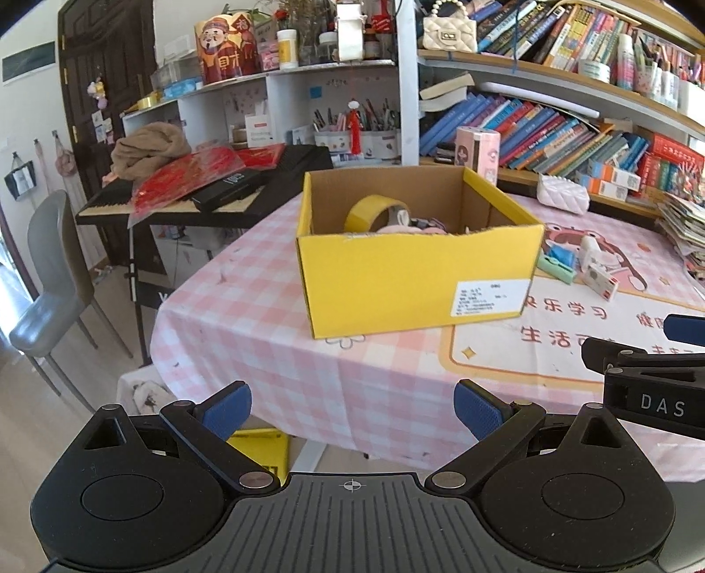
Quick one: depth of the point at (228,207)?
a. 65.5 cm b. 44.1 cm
a.
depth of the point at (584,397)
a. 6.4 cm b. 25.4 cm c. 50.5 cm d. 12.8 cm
b.
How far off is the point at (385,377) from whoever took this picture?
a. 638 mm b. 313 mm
b.
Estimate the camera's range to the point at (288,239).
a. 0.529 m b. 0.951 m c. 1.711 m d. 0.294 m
a.
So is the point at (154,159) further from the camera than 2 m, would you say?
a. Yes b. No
b.
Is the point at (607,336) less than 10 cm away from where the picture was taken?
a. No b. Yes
a.
